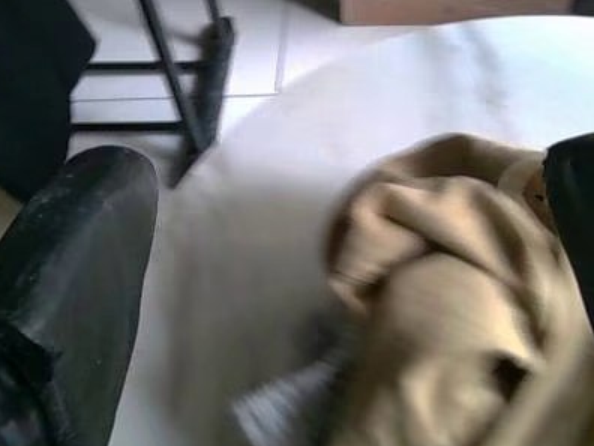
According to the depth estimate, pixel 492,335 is 20 centimetres from the camera.
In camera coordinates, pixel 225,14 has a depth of 112 centimetres.
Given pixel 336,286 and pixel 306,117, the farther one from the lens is pixel 306,117.
